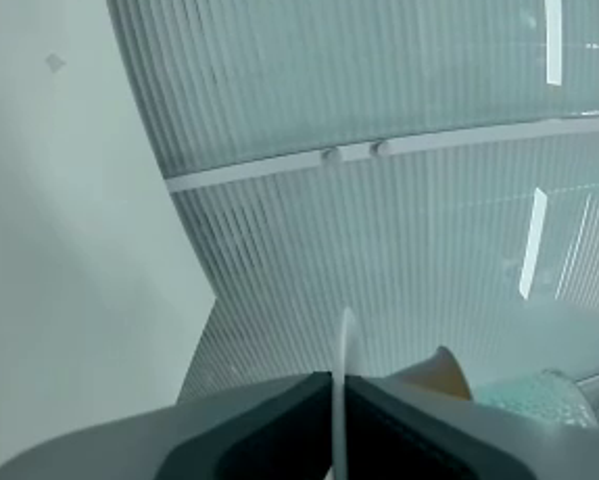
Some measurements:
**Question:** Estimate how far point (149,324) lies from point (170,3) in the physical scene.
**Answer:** 22.8 inches

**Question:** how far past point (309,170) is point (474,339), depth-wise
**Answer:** 9.0 inches

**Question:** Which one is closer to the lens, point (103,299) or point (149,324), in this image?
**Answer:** point (103,299)

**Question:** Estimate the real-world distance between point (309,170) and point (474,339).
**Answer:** 28.7 inches

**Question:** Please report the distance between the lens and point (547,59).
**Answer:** 18.4 inches

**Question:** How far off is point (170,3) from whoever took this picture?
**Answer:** 19.4 inches

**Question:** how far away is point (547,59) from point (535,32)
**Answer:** 2.5 inches

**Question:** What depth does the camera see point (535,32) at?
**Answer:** 17.5 inches

